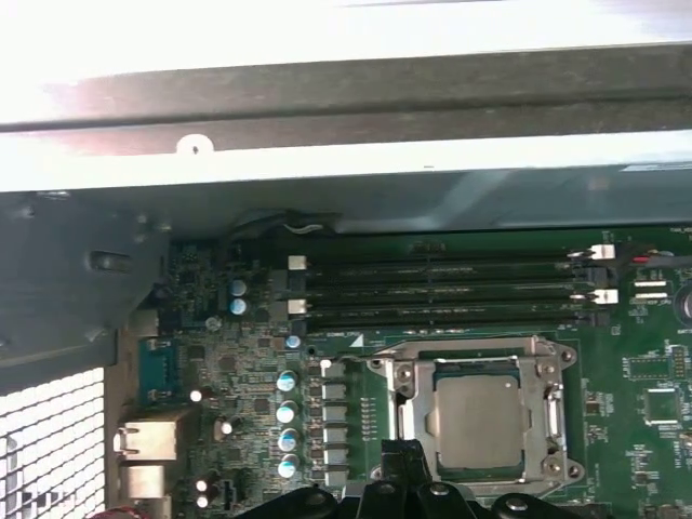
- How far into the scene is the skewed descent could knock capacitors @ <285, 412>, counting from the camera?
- Approx. 206 millimetres
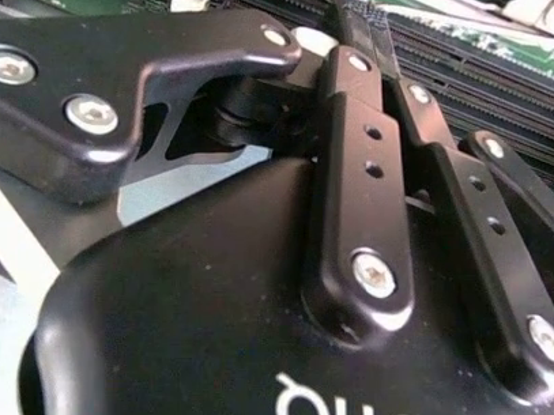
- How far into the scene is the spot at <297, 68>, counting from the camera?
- Approx. 107 millimetres
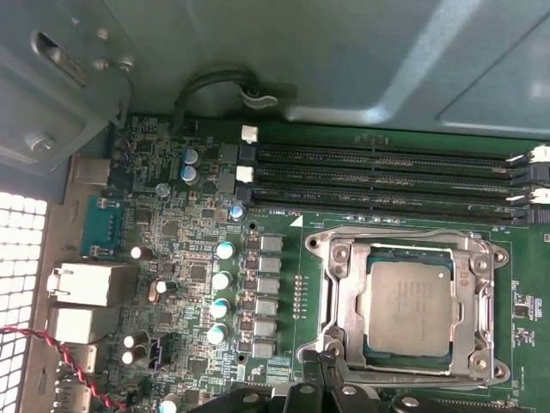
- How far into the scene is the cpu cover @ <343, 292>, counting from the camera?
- Approx. 166 millimetres
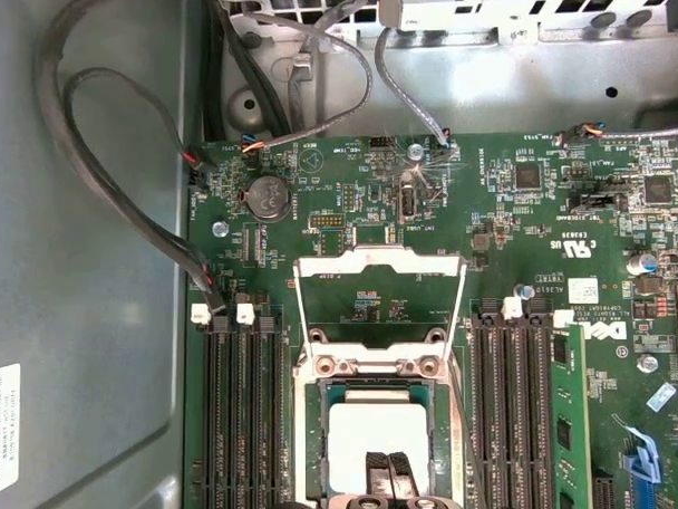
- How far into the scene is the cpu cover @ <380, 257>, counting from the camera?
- Approx. 154 millimetres
